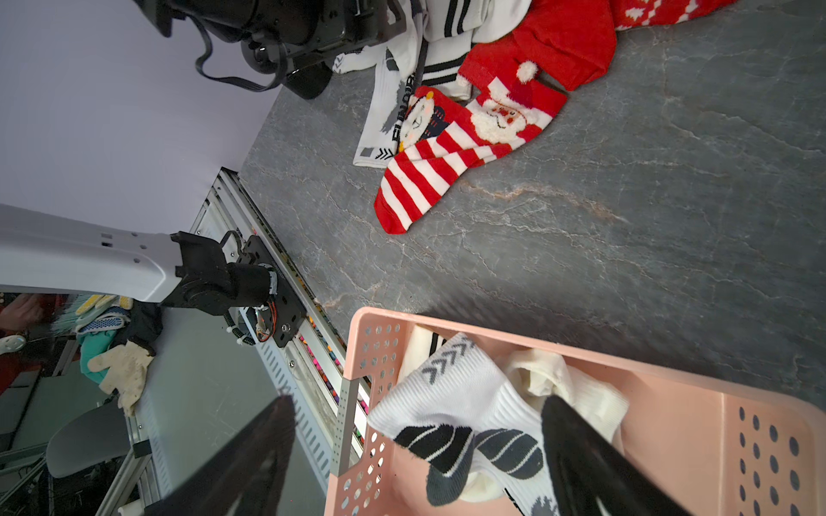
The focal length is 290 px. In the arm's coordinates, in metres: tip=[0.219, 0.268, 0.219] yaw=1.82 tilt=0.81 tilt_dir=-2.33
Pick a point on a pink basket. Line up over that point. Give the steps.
Pink basket: at (727, 443)
Where the gripper would land: (510, 358)
Offset right in the image ≈ 0.129 m
Offset up in the image ≈ -0.049 m
Image right, in the arm's axes = (cos(yaw), sin(yaw)) = (cos(1.82), sin(1.82)) = (-0.247, 0.969)
Image up, in the arm's axes = (-sin(yaw), cos(yaw)) = (-0.969, -0.247)
Move = offset right × image right + offset up × image up = 0.129 × (-0.247, 0.969) + (-0.049) × (-0.969, -0.247) = (0.016, 0.137) m
Goal = tip + move = (0.219, 0.268) + (0.016, 0.137) = (0.235, 0.405) m
Distance to move = √(0.016² + 0.137²) = 0.138 m
Lined up already (within 0.02 m)? 0.138 ≥ 0.02, so no
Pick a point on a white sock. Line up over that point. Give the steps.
White sock: at (448, 50)
Where the gripper would land: (510, 358)
Offset right in the image ≈ -0.068 m
Offset up in the image ≈ 0.332 m
Image right, in the arm's axes = (cos(yaw), sin(yaw)) = (cos(1.82), sin(1.82)) = (-0.247, 0.969)
Image up, in the arm's axes = (-sin(yaw), cos(yaw)) = (-0.969, -0.247)
Move = offset right × image right + offset up × image up = -0.068 × (-0.247, 0.969) + 0.332 × (-0.969, -0.247) = (-0.305, -0.148) m
Goal = tip + move = (0.219, 0.268) + (-0.305, -0.148) = (-0.086, 0.120) m
Distance to move = √((-0.305)² + (-0.148)²) = 0.339 m
Lined up already (within 0.02 m)? 0.339 ≥ 0.02, so no
